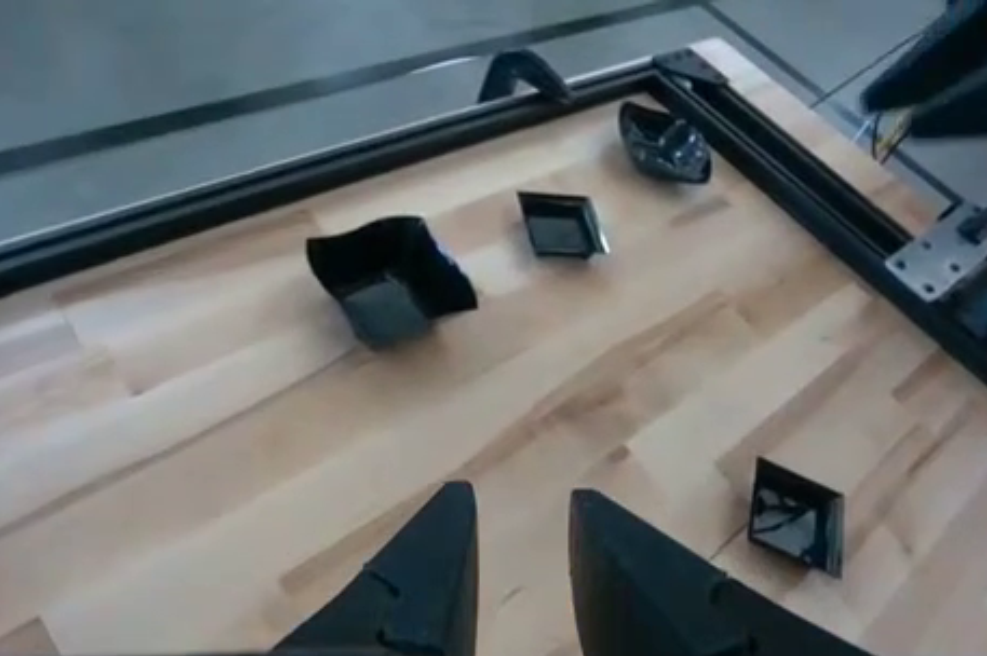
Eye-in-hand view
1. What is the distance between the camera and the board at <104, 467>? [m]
around 0.361 meters
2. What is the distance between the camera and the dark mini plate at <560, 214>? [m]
around 0.544 meters
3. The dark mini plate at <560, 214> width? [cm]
around 5.6 centimeters
